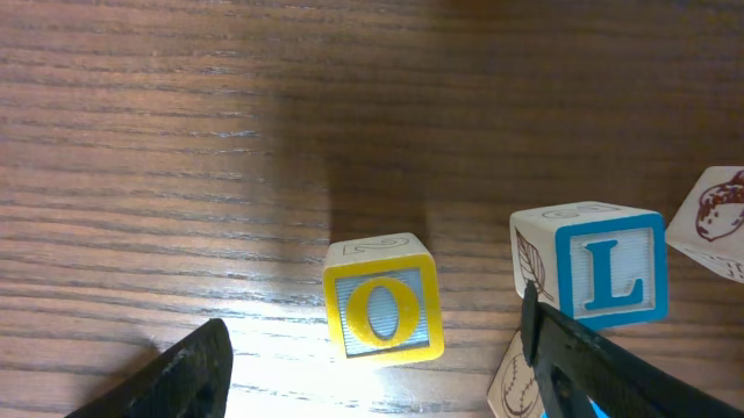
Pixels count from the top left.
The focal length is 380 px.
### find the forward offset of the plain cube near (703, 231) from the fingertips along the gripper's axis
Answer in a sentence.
Looking down the gripper's axis, the fingertips are behind the plain cube near (703, 231) by 3.2 centimetres.

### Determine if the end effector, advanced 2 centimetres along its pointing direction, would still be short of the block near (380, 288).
No

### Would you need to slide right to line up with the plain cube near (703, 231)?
Yes

